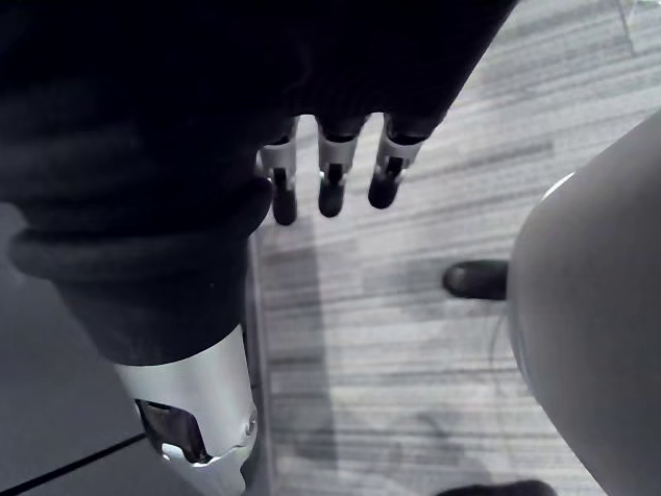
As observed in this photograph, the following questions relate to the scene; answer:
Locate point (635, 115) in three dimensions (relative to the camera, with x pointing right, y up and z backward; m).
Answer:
(0.465, 0.203, -0.493)

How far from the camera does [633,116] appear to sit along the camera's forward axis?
494mm

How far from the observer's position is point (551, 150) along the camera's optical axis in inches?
20.58

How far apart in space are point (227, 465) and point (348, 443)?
577mm

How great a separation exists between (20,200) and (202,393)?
46 millimetres

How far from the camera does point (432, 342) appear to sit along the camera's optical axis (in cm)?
53.9

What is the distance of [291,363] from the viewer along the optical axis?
2.030 feet

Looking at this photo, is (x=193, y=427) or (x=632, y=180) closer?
(x=193, y=427)

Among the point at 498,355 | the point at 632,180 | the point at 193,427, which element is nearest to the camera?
the point at 193,427

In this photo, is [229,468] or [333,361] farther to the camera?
[333,361]

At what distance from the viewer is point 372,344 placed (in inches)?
22.48

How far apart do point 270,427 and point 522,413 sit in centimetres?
44.9

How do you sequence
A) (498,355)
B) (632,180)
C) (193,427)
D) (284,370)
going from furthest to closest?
1. (284,370)
2. (498,355)
3. (632,180)
4. (193,427)

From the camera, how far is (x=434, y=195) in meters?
0.57

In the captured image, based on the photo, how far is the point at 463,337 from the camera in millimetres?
525

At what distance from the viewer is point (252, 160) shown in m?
0.06

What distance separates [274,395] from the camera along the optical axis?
2.038 ft

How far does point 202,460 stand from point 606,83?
2.325 ft

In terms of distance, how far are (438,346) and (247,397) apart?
1.698 feet

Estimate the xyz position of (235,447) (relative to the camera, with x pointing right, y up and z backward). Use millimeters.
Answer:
(-23, -49, -75)

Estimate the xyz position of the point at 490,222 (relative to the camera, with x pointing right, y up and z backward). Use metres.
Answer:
(0.267, 0.042, -0.537)

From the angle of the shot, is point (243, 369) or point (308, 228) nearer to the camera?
point (243, 369)

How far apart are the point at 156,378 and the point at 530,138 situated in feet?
2.07
